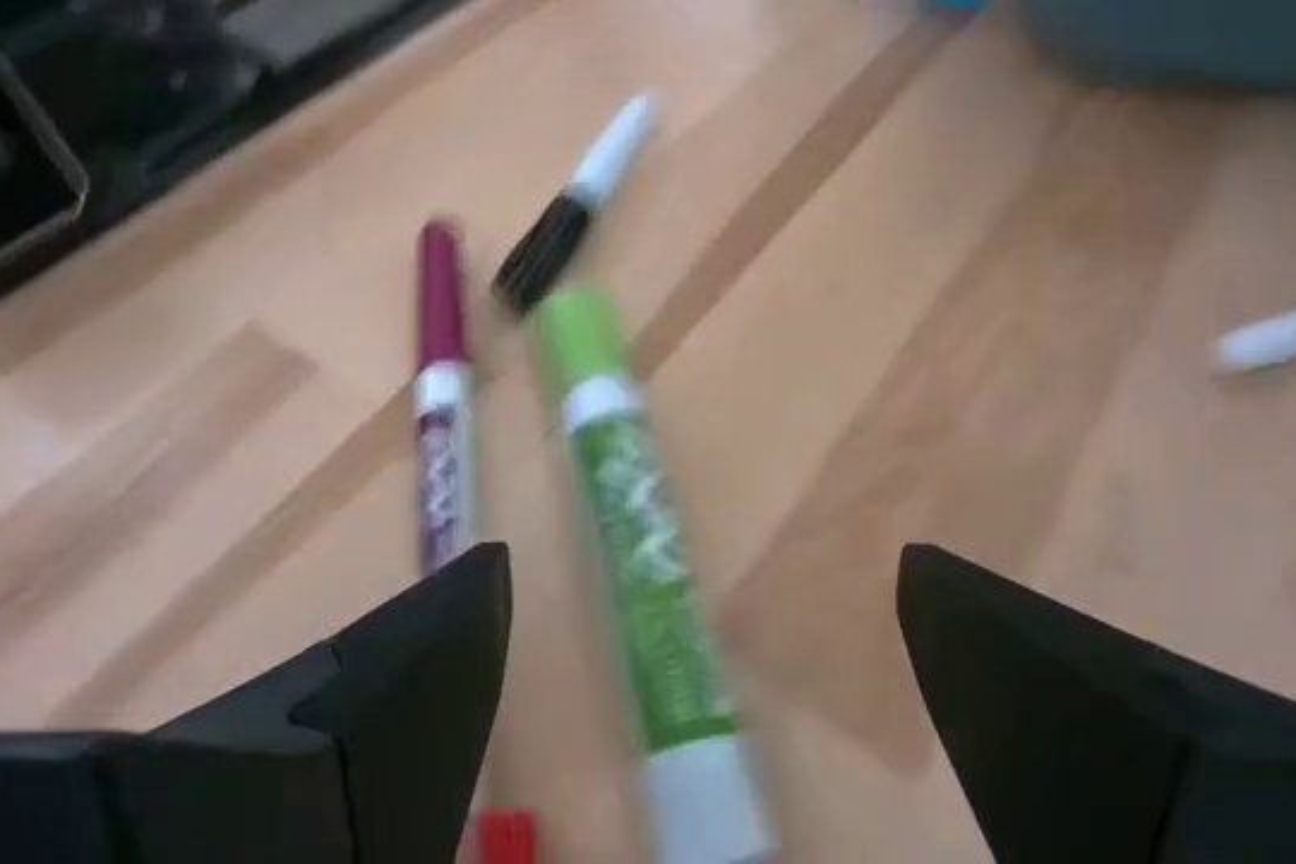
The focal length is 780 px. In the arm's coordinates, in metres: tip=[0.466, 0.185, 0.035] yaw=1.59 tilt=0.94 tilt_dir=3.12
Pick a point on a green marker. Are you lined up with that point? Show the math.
Green marker: pixel (639, 572)
Where the gripper would land if it went straight down: (683, 632)
Offset right in the picture: about -0.007 m
Offset up in the picture: about 0.011 m
Picture right, in the arm's axes = (cos(yaw), sin(yaw)) = (cos(1.59), sin(1.59)) = (-0.019, 1.000)
Picture up, in the arm's axes = (-sin(yaw), cos(yaw)) = (-1.000, -0.019)
Move = offset right * picture right + offset up * picture up = -0.007 * (-0.019, 1.000) + 0.011 * (-1.000, -0.019) = (-0.011, -0.007) m
Target = tip + move = (0.466, 0.185) + (-0.011, -0.007) = (0.455, 0.178) m
Length of the move = sqrt((-0.011)^2 + (-0.007)^2) = 0.013 m
Lined up (within 0.02 m)? 0.013 < 0.02, so yes
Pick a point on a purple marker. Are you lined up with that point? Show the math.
Purple marker: pixel (438, 402)
Where the gripper would land if it went straight down: (683, 632)
Offset right in the picture: about -0.050 m
Offset up in the picture: about 0.054 m
Picture right, in the arm's axes = (cos(yaw), sin(yaw)) = (cos(1.59), sin(1.59)) = (-0.019, 1.000)
Picture up, in the arm's axes = (-sin(yaw), cos(yaw)) = (-1.000, -0.019)
Move = offset right * picture right + offset up * picture up = -0.050 * (-0.019, 1.000) + 0.054 * (-1.000, -0.019) = (-0.053, -0.051) m
Target = tip + move = (0.466, 0.185) + (-0.053, -0.051) = (0.413, 0.134) m
Length of the move = sqrt((-0.053)^2 + (-0.051)^2) = 0.074 m
Lined up (within 0.02 m)? 0.074 >= 0.02, so no
